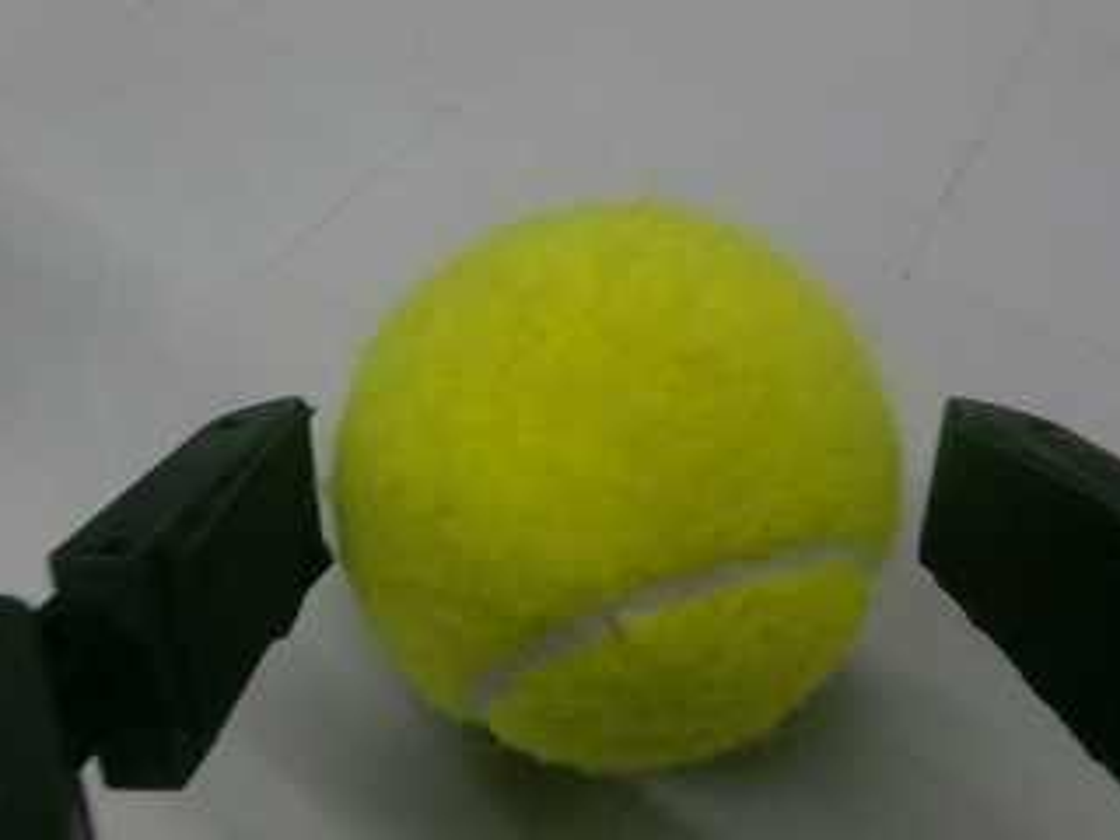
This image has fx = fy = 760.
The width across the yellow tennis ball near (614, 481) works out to 5.8 centimeters.
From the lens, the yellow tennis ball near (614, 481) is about 6.9 centimeters away.
